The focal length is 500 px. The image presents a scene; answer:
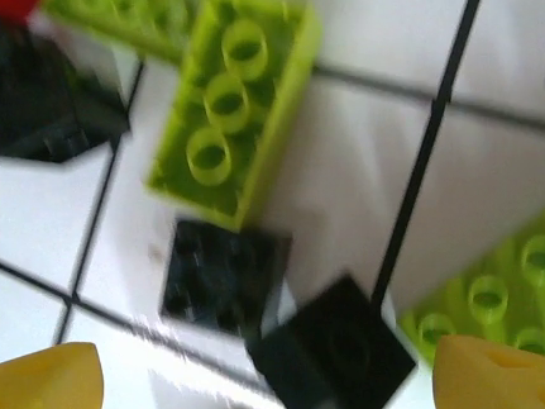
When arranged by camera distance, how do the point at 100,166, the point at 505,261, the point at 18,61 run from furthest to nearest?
the point at 100,166
the point at 18,61
the point at 505,261

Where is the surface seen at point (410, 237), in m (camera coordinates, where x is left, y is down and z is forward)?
(-0.040, 0.009, 0.147)

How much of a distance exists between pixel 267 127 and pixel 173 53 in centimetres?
4.8

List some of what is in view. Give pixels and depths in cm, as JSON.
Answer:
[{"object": "black brick", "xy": [333, 361], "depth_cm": 12.4}, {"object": "lime plate", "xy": [538, 279], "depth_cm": 12.8}, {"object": "long lime brick", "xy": [229, 101], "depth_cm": 14.4}]

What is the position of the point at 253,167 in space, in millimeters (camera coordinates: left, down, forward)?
(5, -10, 135)

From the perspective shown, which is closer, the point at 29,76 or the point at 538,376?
the point at 538,376

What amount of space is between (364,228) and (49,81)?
0.104 meters

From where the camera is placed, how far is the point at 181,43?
157mm

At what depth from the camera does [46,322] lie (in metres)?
0.180

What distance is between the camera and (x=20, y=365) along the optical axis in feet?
0.266

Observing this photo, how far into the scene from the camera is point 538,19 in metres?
0.139

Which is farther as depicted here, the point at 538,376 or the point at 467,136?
the point at 467,136

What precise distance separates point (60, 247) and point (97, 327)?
0.105 feet

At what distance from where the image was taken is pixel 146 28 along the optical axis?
0.160 metres

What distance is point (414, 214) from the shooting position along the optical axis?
14.7 centimetres

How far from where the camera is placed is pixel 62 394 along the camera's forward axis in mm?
77

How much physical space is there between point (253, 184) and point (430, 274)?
0.188 feet

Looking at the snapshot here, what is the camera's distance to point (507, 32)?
14.1cm
